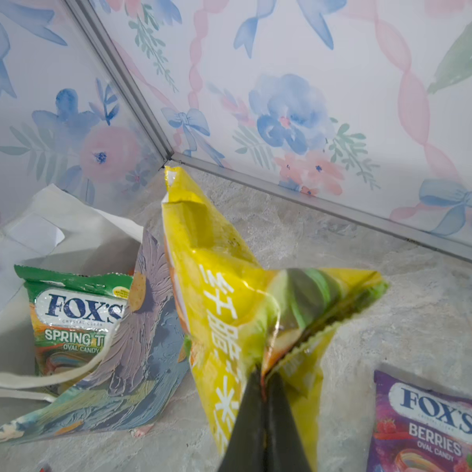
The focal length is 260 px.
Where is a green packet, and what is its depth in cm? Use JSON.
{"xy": [77, 305], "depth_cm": 26.0}
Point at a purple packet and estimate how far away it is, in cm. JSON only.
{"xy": [436, 431], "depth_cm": 29.0}
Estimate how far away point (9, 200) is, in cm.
49.5
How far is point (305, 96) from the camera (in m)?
0.398
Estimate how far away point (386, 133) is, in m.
0.374
